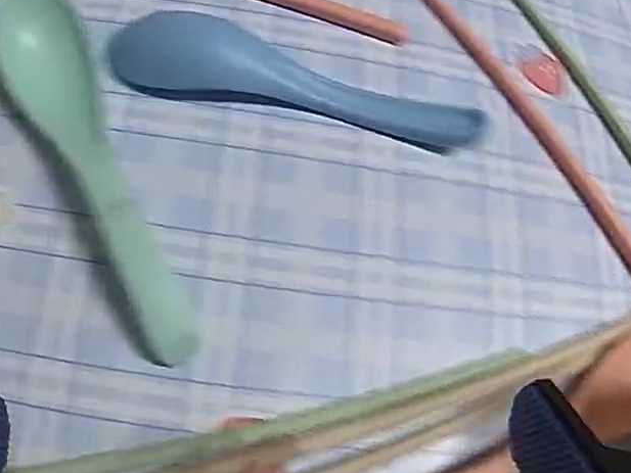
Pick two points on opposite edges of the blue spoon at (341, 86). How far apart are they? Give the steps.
Real size ≈ 14.5 cm
Edges: (111, 41), (483, 114)
Size in pixels = sqrt((483 - 111)^2 + (114 - 41)^2) = 379 px
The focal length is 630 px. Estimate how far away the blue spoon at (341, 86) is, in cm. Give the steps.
Depth = focal length * real size / size in pixels = 630 * 14.5 / 379 = 24.1 cm
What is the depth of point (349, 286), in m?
0.212
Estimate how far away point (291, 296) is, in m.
0.208
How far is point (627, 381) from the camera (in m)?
0.196
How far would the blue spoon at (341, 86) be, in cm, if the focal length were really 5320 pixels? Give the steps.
Depth = focal length * real size / size in pixels = 5320 * 14.5 / 379 = 203.5 cm
